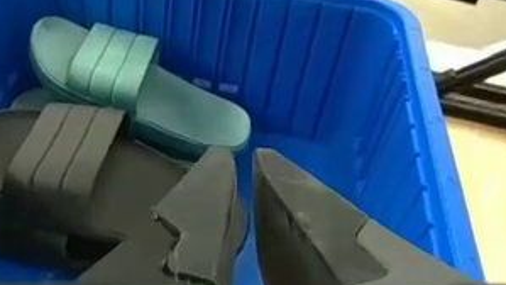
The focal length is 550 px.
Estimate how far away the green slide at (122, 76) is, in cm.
58.2
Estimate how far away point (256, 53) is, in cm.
61.1
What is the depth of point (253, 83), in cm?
63.4
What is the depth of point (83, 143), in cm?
50.0
